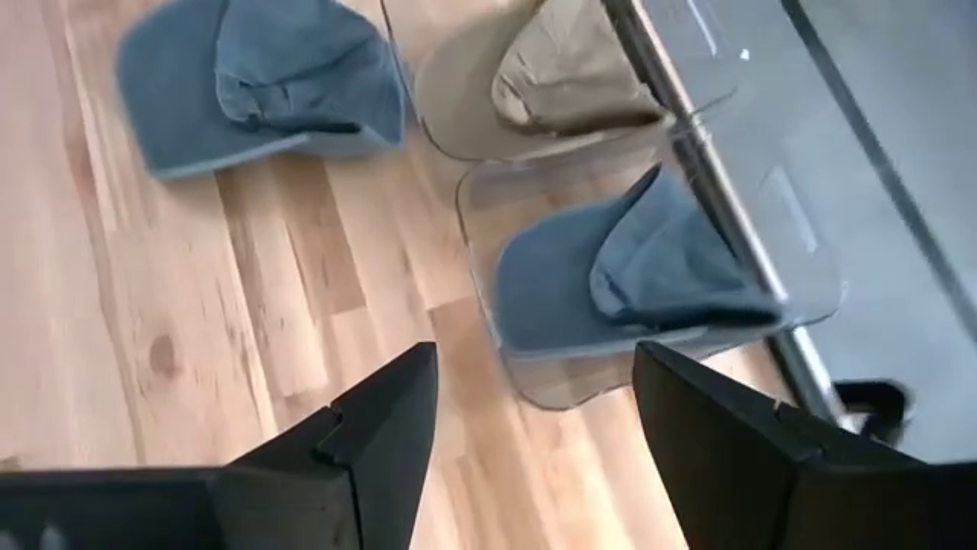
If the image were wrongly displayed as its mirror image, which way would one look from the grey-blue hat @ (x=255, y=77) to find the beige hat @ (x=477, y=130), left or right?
left

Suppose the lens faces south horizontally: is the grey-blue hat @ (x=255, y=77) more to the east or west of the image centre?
east

